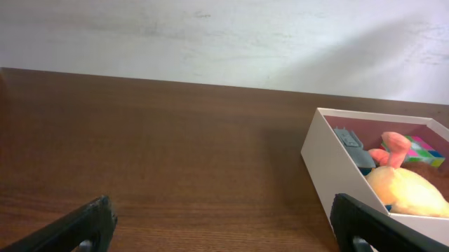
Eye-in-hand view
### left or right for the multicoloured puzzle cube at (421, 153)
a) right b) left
a) right

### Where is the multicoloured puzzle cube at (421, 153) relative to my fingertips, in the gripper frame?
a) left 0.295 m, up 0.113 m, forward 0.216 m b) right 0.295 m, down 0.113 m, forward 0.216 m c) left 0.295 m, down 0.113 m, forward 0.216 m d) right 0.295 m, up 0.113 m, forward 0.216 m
b) right 0.295 m, down 0.113 m, forward 0.216 m

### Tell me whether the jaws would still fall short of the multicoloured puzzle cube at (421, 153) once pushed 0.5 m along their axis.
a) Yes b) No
b) No

